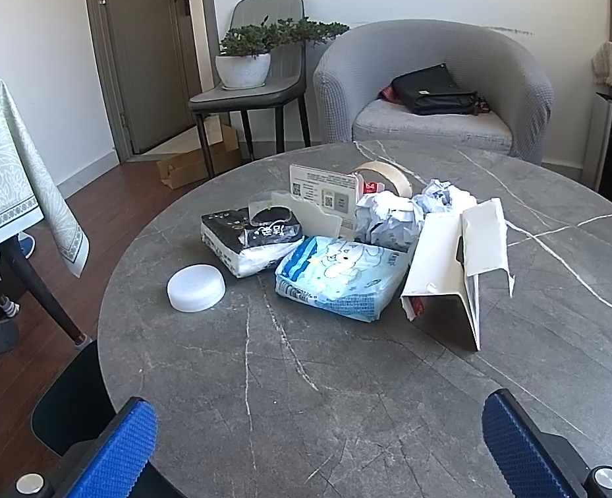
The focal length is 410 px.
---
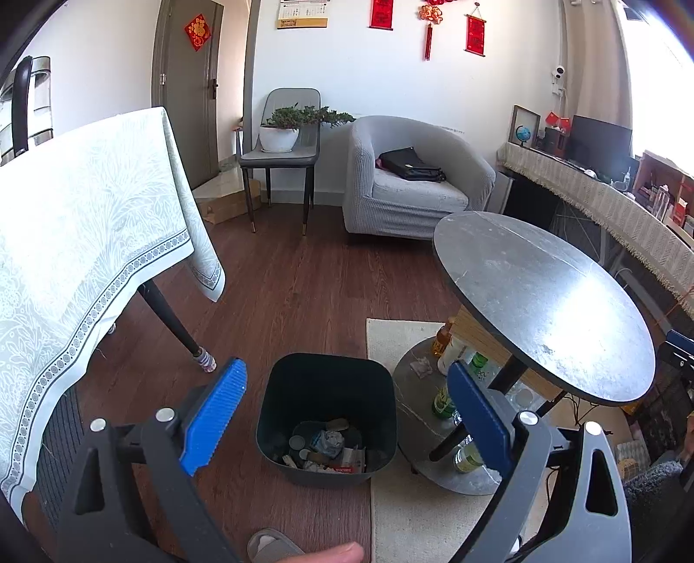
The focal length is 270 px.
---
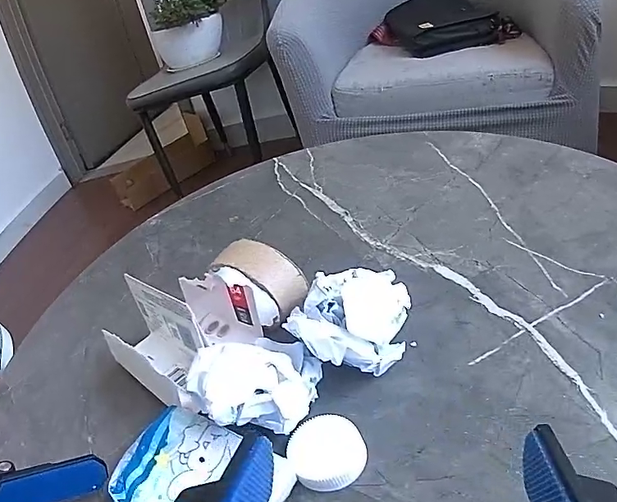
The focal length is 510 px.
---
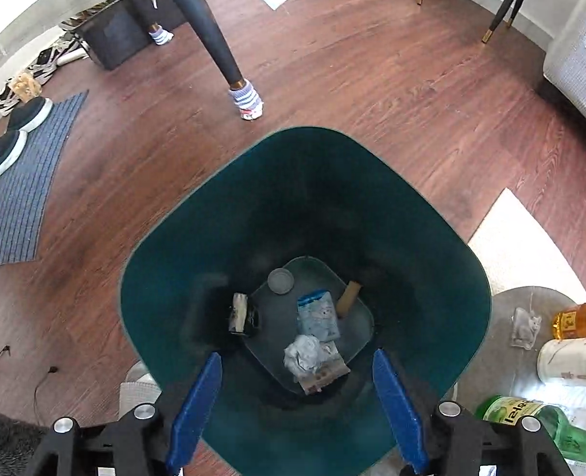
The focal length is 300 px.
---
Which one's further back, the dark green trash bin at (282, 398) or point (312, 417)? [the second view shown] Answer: Point (312, 417).
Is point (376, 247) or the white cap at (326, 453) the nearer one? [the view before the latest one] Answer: The white cap at (326, 453).
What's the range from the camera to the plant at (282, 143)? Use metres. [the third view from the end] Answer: 1.251 m.
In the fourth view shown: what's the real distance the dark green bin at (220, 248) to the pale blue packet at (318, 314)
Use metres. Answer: 0.195 m.
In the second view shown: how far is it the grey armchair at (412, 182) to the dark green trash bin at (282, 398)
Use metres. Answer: 1.104 m.
